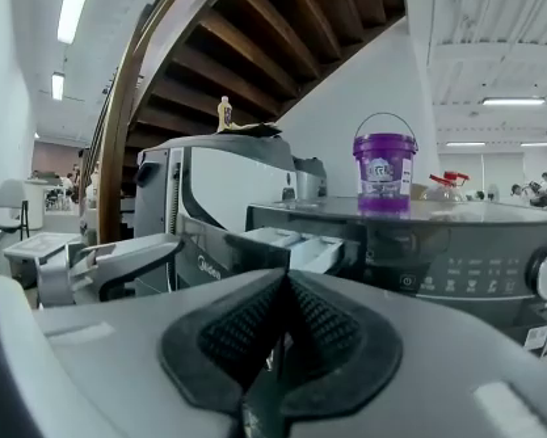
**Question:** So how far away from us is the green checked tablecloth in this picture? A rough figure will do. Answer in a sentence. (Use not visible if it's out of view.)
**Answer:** not visible

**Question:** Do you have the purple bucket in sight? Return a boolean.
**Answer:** True

